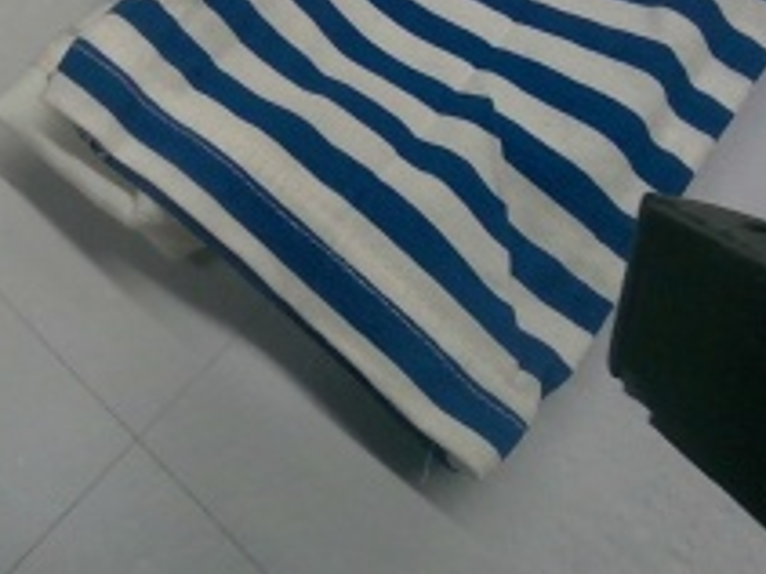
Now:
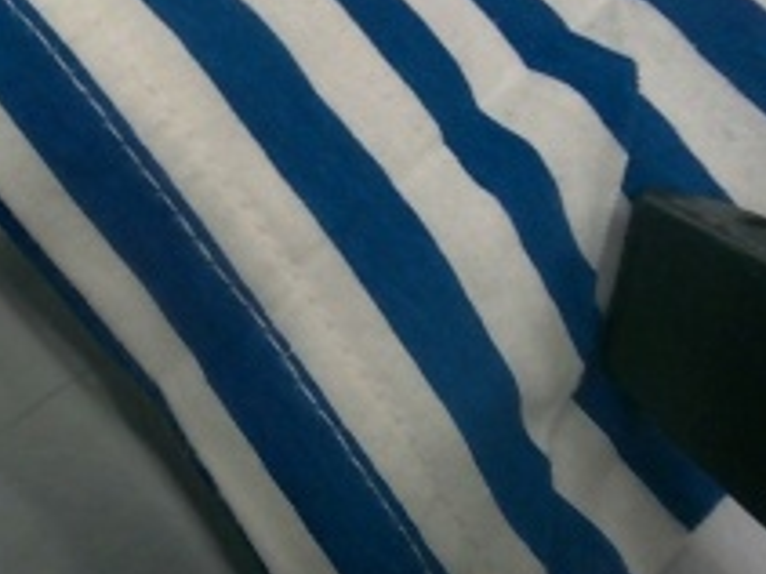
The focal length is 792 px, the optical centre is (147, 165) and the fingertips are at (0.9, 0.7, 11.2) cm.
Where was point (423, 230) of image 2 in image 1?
[399, 195]
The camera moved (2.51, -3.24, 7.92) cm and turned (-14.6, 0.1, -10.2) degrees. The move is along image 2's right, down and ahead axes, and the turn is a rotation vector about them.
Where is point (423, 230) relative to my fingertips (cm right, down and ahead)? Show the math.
In image 1: (399, 195)
Lens distortion: small
Without the rotation = (399, 195) rotated by (14.6, -0.1, 10.2) degrees = (410, 37)
Parallax in y = 37 - 230 = -193 px
Pixels from centre = 37 - 165 = -128 px
Depth = (focal length * move down - pixels from centre * move ahead) / parallax = (792 * (-3.24) - (-128) * 7.92) / (-193) = (-2566.08 - (-1013.76)) / (-193) = -1552.32 / (-193) = 8.0 cm
Right of the camera = (x - centre x) * depth / focal length = (423 - 147) * 8.0 / 792 = 2.8 cm
Down from the camera = (y - centre y) * depth / focal length = (230 - 165) * 8.0 / 792 = 0.7 cm
Offset = (right, down, depth) - fingertips = (2.8, 0.7, 8.0) - (0.9, 0.7, 11.2) = (1.9, 0.0, -3.2) cm
Would closing now pinch that exact spot? maybe
